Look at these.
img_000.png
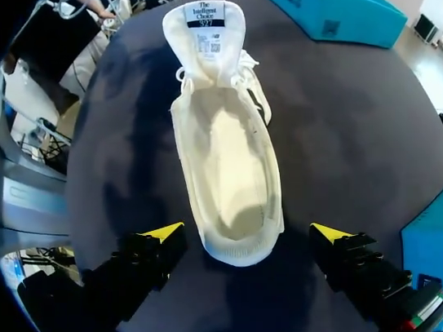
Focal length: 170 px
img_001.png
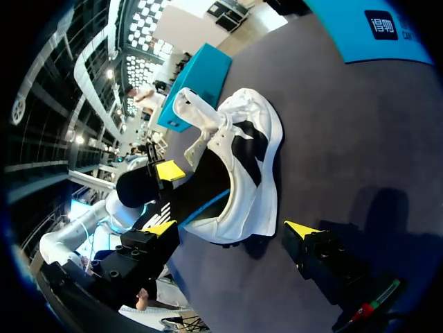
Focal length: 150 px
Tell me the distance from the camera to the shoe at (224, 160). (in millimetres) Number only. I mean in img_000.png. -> 214
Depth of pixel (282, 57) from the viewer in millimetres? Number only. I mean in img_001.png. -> 267
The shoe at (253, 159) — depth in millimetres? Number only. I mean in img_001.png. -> 193
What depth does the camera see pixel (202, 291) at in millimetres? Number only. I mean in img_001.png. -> 285
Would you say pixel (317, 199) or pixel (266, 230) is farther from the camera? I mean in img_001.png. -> pixel (266, 230)
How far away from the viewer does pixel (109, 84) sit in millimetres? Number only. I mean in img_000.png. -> 347
